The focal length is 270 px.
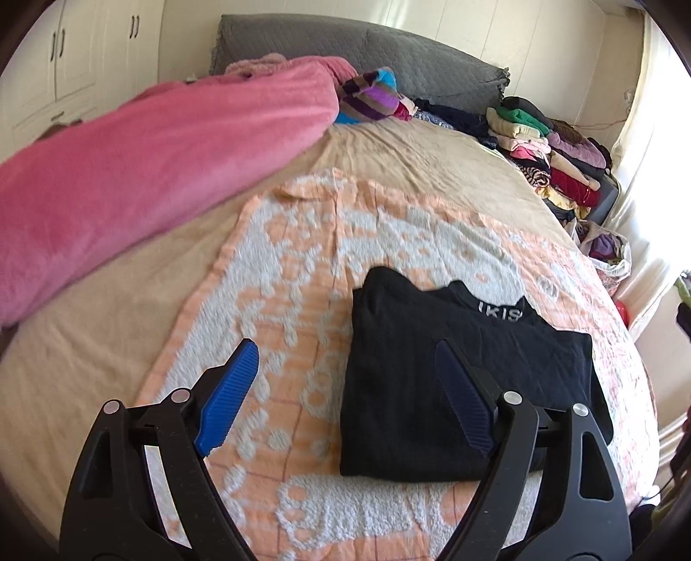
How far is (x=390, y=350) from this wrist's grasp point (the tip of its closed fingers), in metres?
0.13

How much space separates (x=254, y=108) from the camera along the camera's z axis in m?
0.45

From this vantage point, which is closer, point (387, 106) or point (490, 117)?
point (387, 106)

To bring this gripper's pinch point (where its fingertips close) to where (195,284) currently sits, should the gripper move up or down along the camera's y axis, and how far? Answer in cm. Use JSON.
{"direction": "up", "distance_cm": 2.4}

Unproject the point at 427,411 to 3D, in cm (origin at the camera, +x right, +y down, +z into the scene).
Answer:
(7.4, 12.3, 21.0)

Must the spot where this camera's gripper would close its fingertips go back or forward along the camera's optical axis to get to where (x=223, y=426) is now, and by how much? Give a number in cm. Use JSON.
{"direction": "back", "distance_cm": 5.9}

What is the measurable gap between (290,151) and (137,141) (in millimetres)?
339

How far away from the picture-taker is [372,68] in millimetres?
1392

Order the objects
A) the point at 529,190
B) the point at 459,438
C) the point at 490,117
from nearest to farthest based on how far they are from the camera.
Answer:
the point at 459,438 → the point at 529,190 → the point at 490,117

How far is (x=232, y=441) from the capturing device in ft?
0.60

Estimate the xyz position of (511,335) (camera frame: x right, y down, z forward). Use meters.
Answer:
(0.220, 0.080, 0.296)

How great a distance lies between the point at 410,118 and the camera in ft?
4.22

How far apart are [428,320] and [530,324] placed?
20.8 cm

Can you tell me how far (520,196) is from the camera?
826mm

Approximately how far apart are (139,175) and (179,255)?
13.7 cm

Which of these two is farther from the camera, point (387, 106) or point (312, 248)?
point (387, 106)

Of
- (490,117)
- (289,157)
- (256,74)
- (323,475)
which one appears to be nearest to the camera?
(323,475)

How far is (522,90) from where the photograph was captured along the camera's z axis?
1453 mm

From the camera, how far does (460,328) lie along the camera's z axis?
0.947ft

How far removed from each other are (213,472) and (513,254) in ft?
2.04

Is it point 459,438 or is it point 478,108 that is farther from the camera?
point 478,108

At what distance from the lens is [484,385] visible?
0.244 ft

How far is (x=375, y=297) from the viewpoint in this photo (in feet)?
0.90

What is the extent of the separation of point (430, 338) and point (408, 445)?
0.368 ft

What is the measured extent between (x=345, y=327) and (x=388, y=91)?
0.96 metres

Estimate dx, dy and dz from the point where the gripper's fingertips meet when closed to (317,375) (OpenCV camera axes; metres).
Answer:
(-0.026, 0.062, 0.114)

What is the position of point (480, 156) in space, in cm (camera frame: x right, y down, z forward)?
(65.9, -57.6, 107.9)
